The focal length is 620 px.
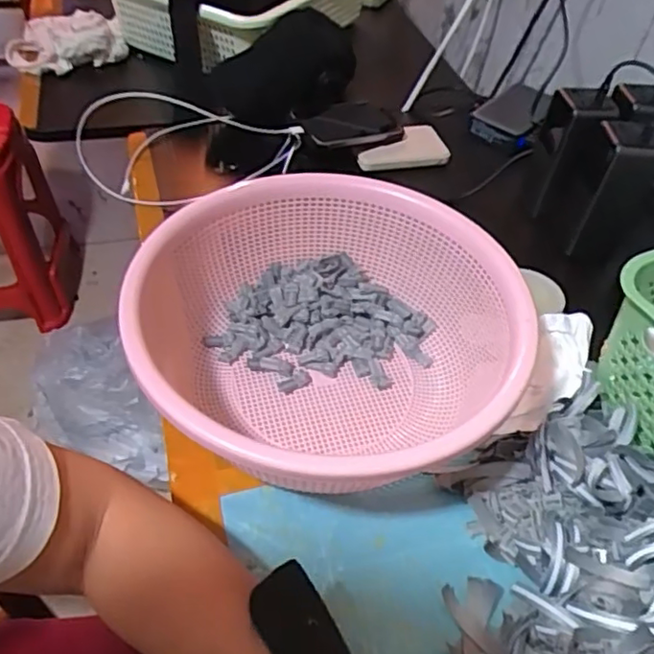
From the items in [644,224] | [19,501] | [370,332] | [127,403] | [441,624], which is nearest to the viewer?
[19,501]

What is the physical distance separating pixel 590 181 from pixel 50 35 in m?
0.655

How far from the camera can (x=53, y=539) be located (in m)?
0.325

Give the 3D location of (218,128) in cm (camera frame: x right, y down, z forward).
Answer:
(-12.7, -23.2, 72.6)

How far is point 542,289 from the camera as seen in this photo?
0.584 metres

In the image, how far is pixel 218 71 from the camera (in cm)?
74.1

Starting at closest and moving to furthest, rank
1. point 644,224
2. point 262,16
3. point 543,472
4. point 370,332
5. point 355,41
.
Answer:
point 543,472 < point 370,332 < point 644,224 < point 262,16 < point 355,41

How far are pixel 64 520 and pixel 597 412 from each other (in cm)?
37.2

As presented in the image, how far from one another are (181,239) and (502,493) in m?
0.304

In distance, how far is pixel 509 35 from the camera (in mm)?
953

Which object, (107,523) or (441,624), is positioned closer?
(107,523)

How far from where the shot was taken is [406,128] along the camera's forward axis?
2.477 ft

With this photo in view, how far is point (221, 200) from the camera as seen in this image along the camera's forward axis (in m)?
0.497

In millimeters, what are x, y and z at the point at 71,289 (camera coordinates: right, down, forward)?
(-598, -89, 1451)

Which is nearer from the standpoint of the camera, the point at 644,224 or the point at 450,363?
the point at 450,363

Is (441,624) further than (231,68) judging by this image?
No

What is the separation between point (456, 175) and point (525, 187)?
0.271 ft

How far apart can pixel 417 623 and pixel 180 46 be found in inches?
27.53

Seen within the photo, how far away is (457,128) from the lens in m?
0.787

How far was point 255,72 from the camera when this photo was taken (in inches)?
28.33

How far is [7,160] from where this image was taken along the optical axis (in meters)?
1.095

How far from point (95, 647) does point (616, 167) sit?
609 mm

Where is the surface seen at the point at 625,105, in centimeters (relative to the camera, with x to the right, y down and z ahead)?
(30.0, -22.2, 62.2)
